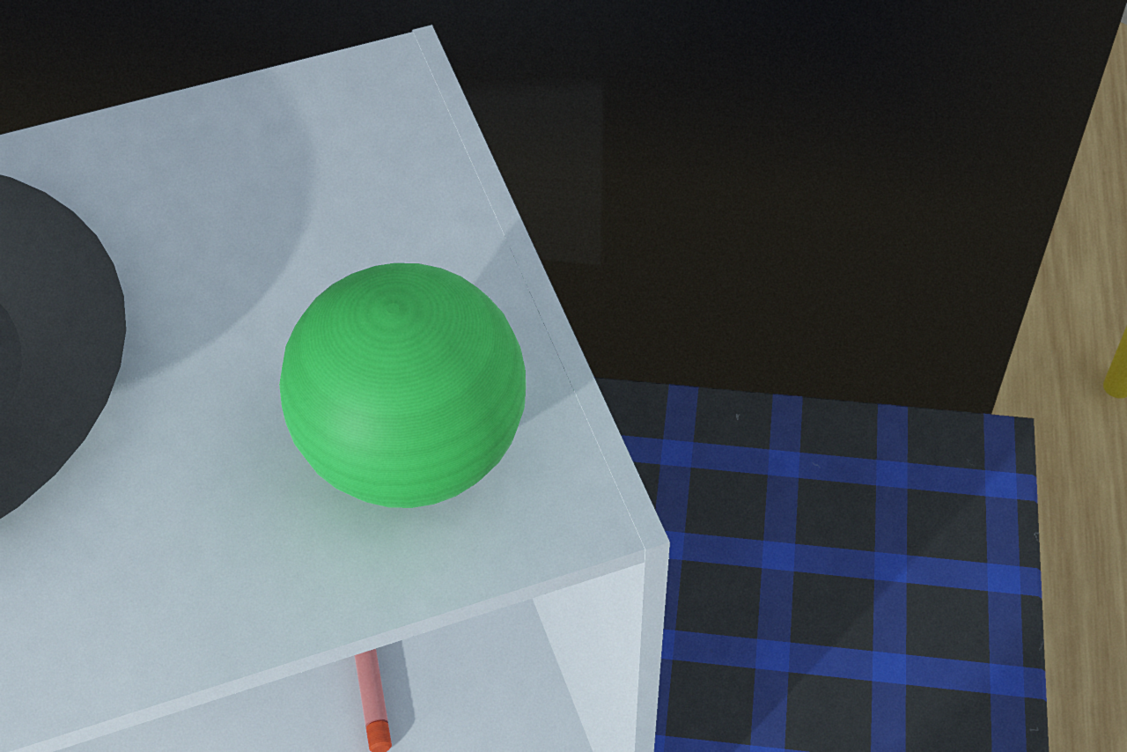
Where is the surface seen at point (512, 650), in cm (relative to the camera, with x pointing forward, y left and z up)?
(70.1, 2.1, -11.1)

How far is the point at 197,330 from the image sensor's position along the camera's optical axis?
52.6 centimetres

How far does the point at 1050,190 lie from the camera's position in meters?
0.807

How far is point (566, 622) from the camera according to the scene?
0.647m

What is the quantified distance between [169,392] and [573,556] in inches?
5.20

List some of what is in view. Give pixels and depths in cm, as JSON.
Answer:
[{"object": "ball", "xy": [402, 385], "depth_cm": 43.8}]

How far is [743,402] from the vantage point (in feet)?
2.563

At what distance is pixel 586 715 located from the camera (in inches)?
26.12

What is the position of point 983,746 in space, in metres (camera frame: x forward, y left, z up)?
(0.682, -0.166, -0.146)

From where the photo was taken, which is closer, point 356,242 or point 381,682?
point 356,242

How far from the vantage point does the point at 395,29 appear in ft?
2.547

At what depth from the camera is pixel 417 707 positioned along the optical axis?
686 mm

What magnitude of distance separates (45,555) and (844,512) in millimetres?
376

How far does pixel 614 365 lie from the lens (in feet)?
3.145

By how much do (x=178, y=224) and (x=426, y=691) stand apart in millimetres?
233

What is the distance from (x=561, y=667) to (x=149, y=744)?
0.539 ft

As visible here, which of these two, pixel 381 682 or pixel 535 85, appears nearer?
pixel 381 682

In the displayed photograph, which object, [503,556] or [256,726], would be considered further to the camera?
[256,726]
